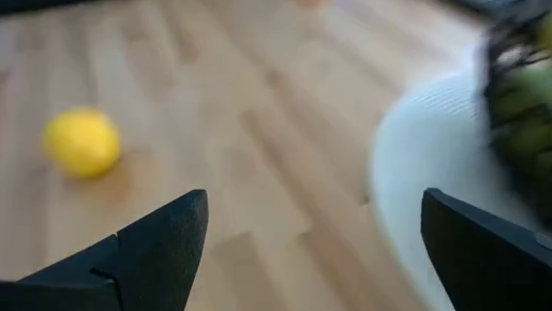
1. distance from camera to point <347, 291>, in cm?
22.5 cm, roughly.
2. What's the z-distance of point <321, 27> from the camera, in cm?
Somewhere near 51.5 cm.
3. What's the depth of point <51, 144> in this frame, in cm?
The depth is 28.8 cm.
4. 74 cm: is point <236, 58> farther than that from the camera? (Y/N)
N
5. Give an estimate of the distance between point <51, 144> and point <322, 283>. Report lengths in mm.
Straight line: 238 mm.
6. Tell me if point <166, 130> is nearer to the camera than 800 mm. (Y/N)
Y
